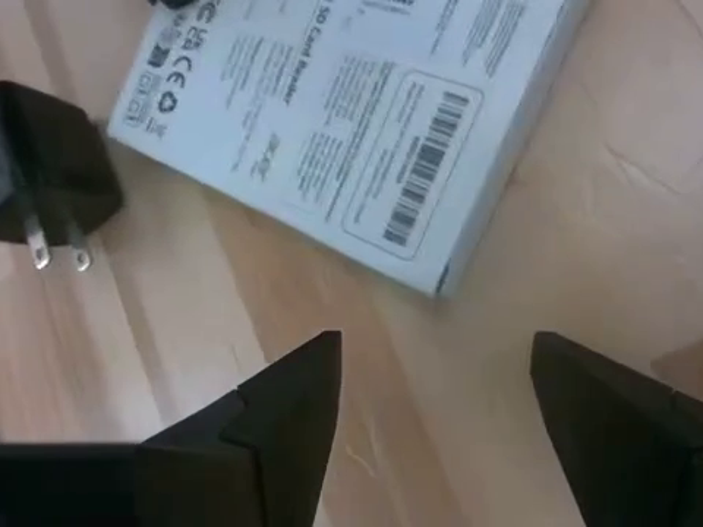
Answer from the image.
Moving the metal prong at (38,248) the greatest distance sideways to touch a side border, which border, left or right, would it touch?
right

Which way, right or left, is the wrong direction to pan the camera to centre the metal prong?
right

